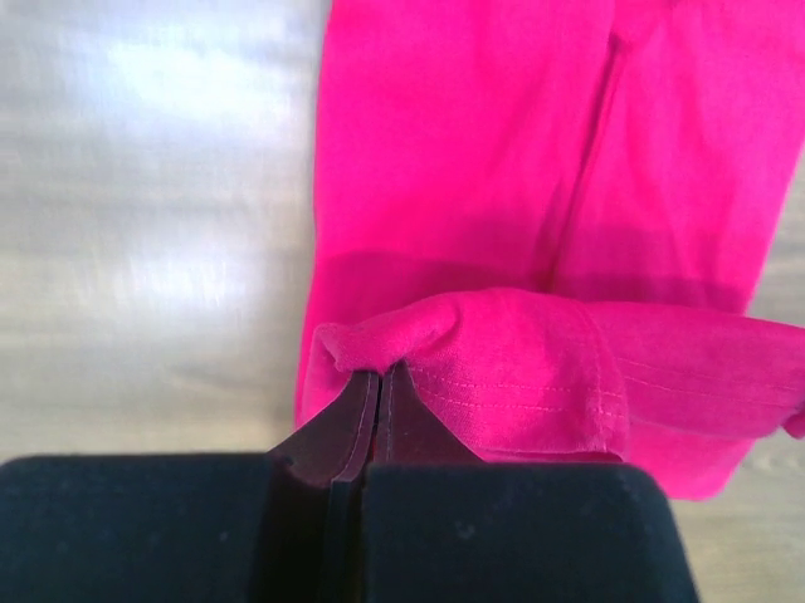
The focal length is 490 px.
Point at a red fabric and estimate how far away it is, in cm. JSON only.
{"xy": [594, 151], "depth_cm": 20.8}
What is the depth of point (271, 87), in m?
0.190
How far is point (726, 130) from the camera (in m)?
0.211
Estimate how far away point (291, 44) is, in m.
0.185
